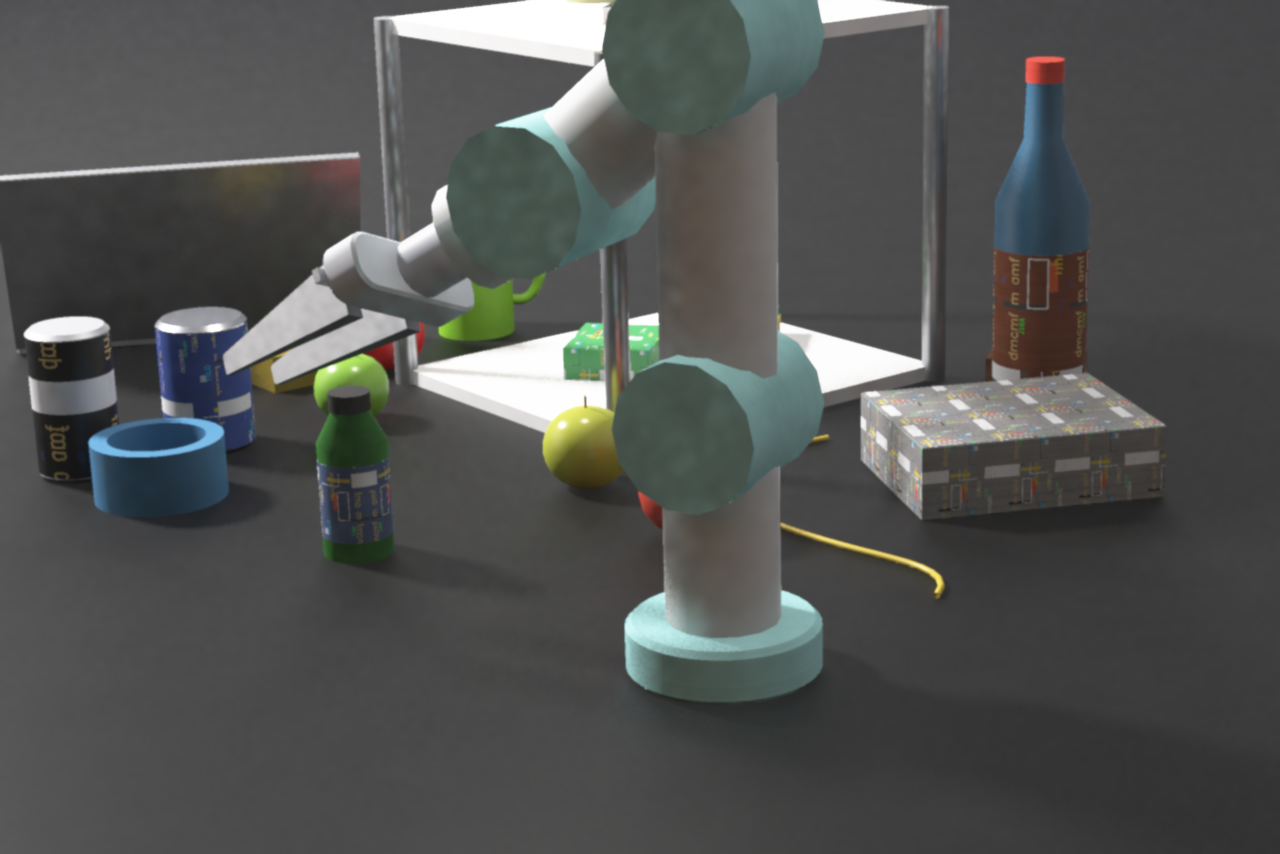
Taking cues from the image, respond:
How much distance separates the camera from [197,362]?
1.91 metres

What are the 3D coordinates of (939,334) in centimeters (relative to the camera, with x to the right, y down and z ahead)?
(26.4, -8.1, 207.7)

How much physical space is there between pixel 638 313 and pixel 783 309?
0.14 metres

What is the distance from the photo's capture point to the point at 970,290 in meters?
2.41

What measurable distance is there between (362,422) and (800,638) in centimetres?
39.6

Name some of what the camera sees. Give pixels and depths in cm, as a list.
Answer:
- laptop (170, 239): 220.5 cm
- bottle (1041, 244): 188.2 cm

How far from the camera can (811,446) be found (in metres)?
1.92

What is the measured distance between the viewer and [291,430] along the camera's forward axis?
2.00 m

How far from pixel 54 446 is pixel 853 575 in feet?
2.17

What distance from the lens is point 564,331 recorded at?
2.29 meters

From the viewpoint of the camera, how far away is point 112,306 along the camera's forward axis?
224.7 cm

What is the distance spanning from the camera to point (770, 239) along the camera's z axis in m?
1.38

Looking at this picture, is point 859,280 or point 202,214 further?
point 859,280

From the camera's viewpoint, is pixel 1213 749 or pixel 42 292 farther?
pixel 42 292

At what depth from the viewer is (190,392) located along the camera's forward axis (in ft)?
6.29

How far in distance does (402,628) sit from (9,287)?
823 millimetres

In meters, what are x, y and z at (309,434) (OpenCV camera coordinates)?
(-0.279, 0.006, 1.988)

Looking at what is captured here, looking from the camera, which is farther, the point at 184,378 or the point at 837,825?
the point at 184,378
